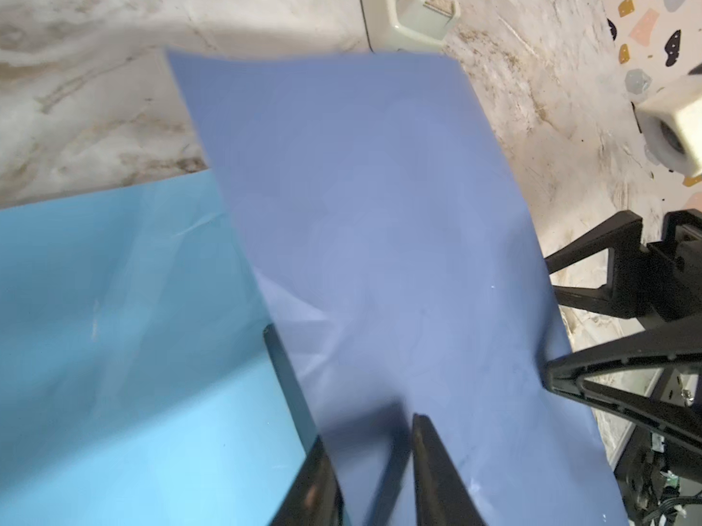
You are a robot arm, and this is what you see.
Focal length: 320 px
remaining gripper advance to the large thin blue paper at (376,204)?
3.1 centimetres.
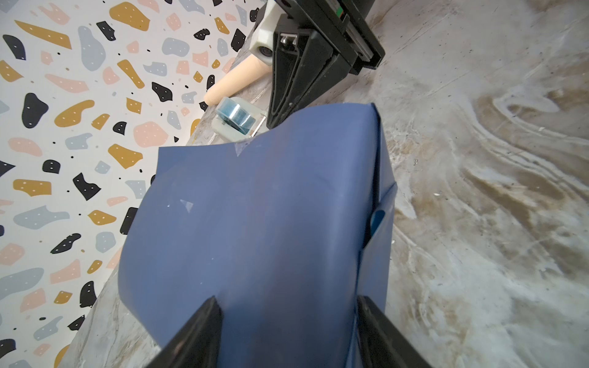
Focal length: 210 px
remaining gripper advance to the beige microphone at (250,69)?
33.9 centimetres.
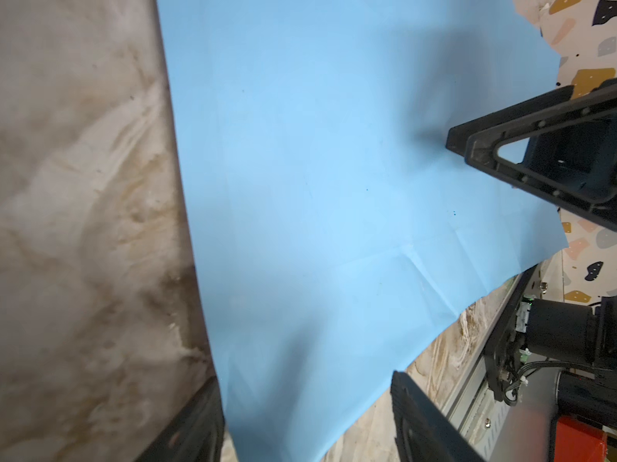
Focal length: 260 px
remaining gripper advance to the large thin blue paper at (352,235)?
5.7 centimetres.
